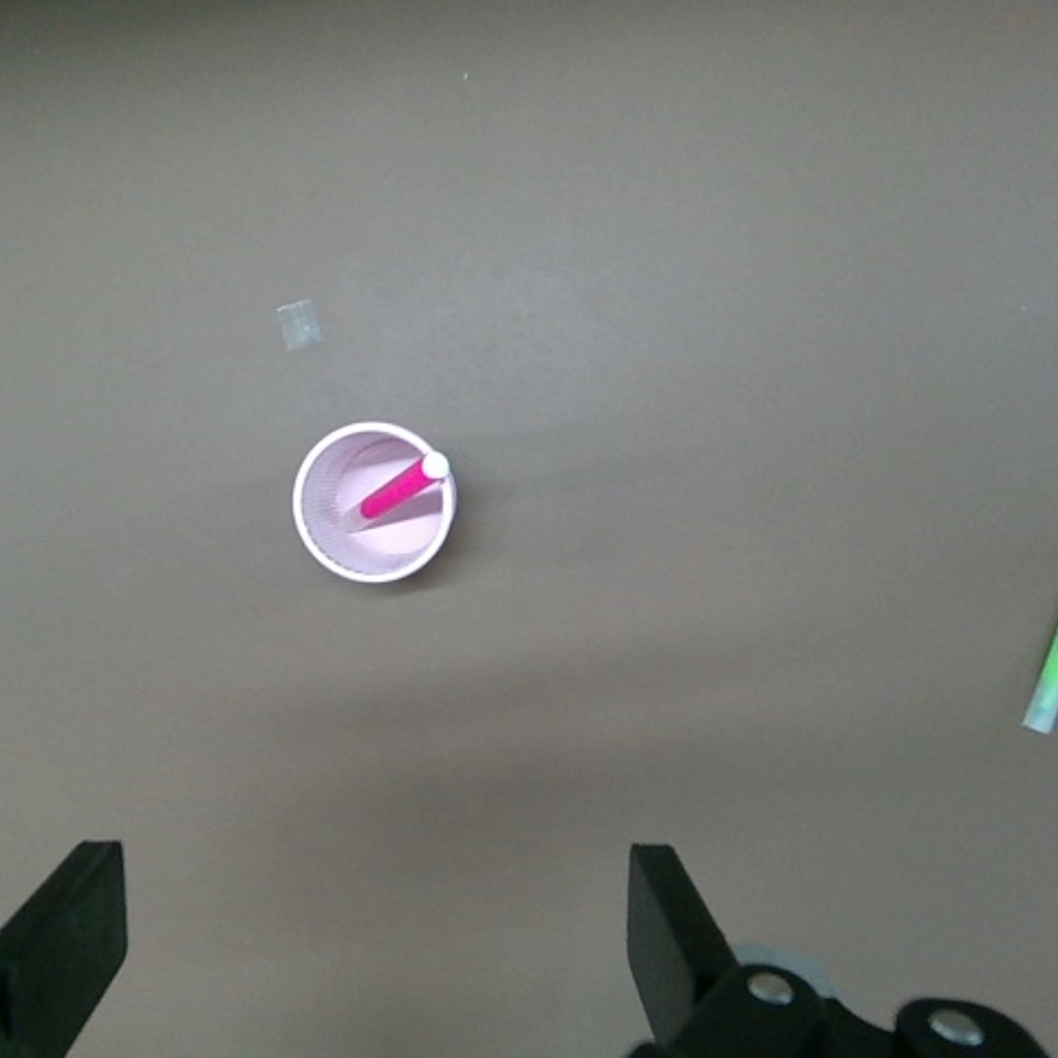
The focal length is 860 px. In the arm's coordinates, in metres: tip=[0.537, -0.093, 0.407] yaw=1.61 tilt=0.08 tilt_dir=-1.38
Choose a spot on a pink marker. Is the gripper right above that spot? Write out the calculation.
Pink marker: at (430, 468)
Spot straight below the gripper: (468, 569)
Gap right in the picture ≈ -0.014 m
Gap up in the picture ≈ 0.071 m
Picture right, in the arm's axes = (cos(yaw), sin(yaw)) = (cos(1.61), sin(1.61)) = (-0.039, 0.999)
Picture up, in the arm's axes = (-sin(yaw), cos(yaw)) = (-0.999, -0.039)
Move = gap right * picture right + gap up * picture up = -0.014 * (-0.039, 0.999) + 0.071 * (-0.999, -0.039) = (-0.070, -0.017) m
Goal = tip + move = (0.537, -0.093) + (-0.070, -0.017) = (0.467, -0.110) m
Distance to move = sqrt((-0.070)^2 + (-0.017)^2) = 0.072 m
Lined up (within 0.02 m)? 0.072 >= 0.02, so no
